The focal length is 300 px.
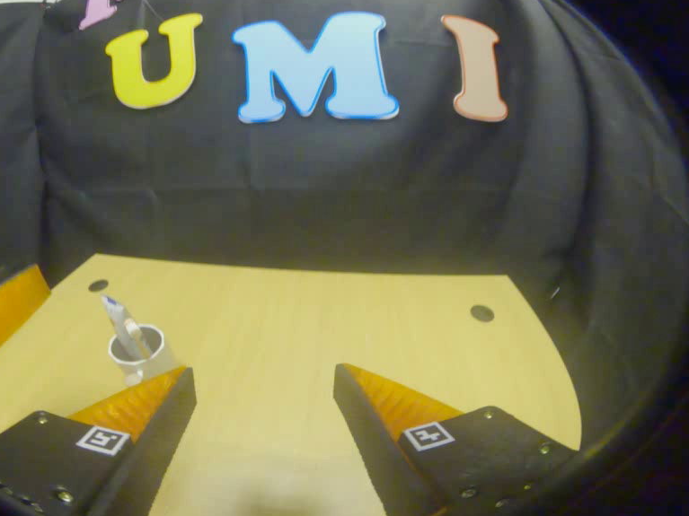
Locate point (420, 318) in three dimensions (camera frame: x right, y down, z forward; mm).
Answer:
(154, 130, 541)

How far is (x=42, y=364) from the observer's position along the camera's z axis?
26.3cm

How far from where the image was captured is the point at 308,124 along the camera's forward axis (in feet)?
1.814

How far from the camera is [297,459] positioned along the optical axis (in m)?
0.276

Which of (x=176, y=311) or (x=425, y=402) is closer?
(x=425, y=402)

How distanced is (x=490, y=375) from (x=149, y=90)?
3.443 feet

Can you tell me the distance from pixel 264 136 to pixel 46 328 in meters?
0.699

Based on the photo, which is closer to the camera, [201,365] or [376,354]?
[201,365]

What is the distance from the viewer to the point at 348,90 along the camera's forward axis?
1.634ft

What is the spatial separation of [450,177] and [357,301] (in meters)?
0.359

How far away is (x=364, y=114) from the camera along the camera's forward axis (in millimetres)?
525

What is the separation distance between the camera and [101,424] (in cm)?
6.0

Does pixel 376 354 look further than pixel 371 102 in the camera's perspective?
No

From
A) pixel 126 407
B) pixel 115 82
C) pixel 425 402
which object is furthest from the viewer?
pixel 115 82

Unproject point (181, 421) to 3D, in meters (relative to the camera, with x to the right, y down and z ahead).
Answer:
(-0.070, 0.090, 0.099)

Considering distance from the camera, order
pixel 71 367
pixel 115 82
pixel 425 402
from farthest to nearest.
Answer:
pixel 115 82 > pixel 71 367 > pixel 425 402

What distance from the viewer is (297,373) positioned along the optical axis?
0.406 metres

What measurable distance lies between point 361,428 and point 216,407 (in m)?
0.325

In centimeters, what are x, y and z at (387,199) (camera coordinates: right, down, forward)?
(10.0, -14.4, 62.9)

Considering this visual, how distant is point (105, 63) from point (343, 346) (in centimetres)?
105.5

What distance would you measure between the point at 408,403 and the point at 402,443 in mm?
34

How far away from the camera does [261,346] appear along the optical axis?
0.445m

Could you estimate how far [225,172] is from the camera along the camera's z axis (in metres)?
0.628
